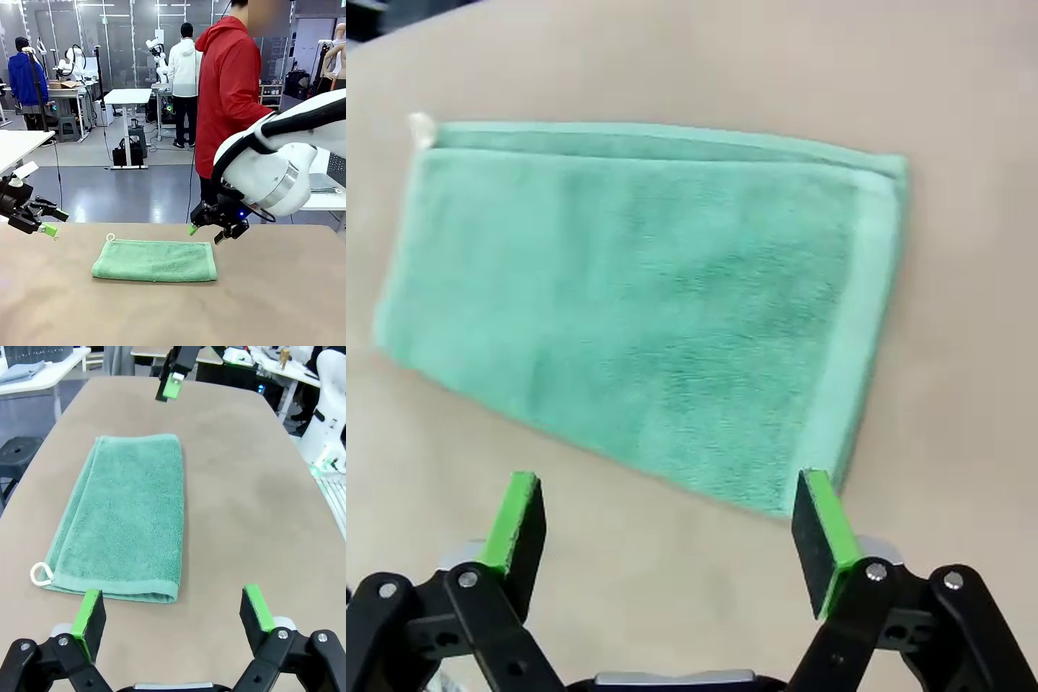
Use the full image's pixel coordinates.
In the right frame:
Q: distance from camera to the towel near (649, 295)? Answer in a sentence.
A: Relative to the camera, the towel near (649, 295) sits at a depth of 27.5 centimetres.
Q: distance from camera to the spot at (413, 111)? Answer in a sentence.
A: Relative to the camera, the spot at (413, 111) sits at a depth of 35.6 centimetres.
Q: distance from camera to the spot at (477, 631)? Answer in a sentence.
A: Relative to the camera, the spot at (477, 631) sits at a depth of 8.2 centimetres.
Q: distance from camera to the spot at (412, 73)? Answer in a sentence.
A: Relative to the camera, the spot at (412, 73) sits at a depth of 35.7 centimetres.
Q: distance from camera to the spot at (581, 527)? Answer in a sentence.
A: Relative to the camera, the spot at (581, 527) sits at a depth of 30.7 centimetres.
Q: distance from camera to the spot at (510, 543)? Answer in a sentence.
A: Relative to the camera, the spot at (510, 543) sits at a depth of 11.0 centimetres.
